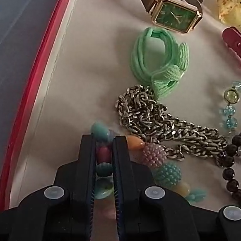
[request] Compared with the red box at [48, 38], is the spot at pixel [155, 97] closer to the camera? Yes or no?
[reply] no
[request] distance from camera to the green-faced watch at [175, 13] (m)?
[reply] Looks like 0.171 metres.
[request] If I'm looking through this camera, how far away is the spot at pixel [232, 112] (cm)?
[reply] 16.6 centimetres from the camera.
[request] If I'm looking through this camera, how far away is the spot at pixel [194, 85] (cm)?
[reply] 16.7 centimetres or so.
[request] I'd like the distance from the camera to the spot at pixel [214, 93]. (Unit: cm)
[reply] 16.9 centimetres, roughly.
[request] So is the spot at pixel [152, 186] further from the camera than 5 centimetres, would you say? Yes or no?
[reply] yes
